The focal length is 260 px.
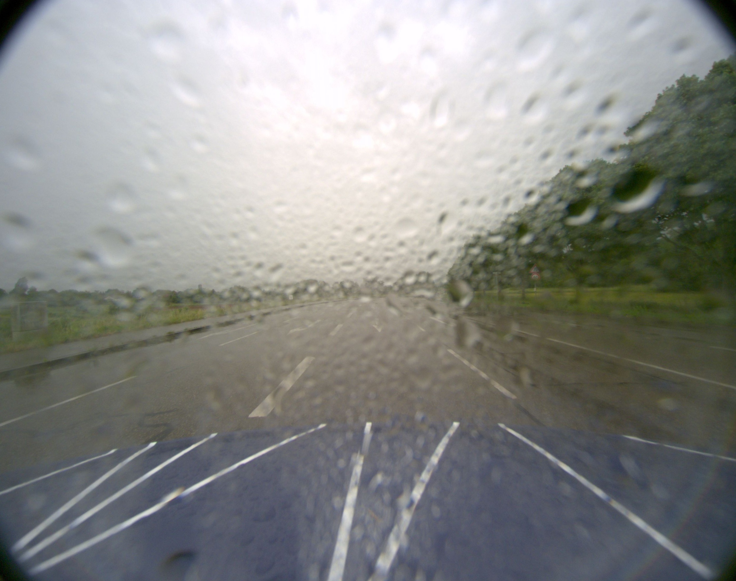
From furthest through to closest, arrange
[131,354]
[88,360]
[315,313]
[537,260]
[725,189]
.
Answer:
[537,260]
[315,313]
[725,189]
[131,354]
[88,360]

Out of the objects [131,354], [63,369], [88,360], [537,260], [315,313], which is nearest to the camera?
[63,369]

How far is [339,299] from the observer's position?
4844 centimetres

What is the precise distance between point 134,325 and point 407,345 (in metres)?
13.3

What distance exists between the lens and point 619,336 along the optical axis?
8.55m

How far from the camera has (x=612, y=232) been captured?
61.7 ft

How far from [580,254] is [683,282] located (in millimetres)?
36156

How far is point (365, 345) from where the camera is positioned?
793 centimetres

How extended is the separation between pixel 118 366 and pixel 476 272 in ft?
159

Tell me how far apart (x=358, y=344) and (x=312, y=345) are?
58.1 inches

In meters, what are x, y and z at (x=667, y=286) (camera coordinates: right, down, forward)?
(48.49, -1.10, 42.00)

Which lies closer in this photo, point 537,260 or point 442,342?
point 442,342

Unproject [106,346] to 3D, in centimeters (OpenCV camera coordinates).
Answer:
(-871, 177, 855)

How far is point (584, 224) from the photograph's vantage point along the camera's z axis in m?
19.5

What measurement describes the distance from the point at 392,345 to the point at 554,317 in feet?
47.6

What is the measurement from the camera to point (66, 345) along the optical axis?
28.4 feet

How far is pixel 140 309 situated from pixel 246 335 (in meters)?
50.4

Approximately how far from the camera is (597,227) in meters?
15.7

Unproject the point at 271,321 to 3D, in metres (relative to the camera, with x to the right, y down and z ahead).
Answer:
(-6.01, 1.70, 15.77)

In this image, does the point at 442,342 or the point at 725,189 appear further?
the point at 725,189

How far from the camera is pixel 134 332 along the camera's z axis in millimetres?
11125

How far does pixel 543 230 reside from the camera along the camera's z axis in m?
21.2
